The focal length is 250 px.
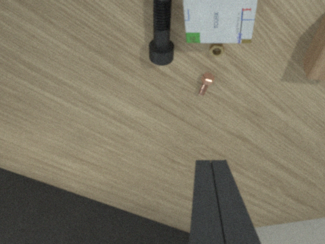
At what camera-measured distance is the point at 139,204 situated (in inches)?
33.79

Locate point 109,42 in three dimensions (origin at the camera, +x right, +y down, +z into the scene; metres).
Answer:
(-0.069, -0.104, 0.333)

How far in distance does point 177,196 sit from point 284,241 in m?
0.374

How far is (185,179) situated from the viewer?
638 millimetres

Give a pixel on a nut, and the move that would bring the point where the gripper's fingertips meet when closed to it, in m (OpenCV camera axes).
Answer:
(217, 53), offset (0.044, -0.110, 0.181)

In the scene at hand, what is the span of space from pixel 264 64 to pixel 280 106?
0.289 feet

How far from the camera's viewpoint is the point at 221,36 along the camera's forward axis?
0.237m

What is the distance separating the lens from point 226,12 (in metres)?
0.217

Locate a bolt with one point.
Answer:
[161,34]

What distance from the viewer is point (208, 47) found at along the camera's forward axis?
309 mm

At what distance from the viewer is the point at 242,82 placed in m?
0.345

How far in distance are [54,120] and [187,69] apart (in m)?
0.310

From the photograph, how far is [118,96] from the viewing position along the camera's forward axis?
16.48 inches

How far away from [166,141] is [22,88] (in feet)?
0.890

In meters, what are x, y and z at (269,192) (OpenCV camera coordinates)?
(0.273, 0.178, 0.613)

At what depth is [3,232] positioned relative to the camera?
0.722 m
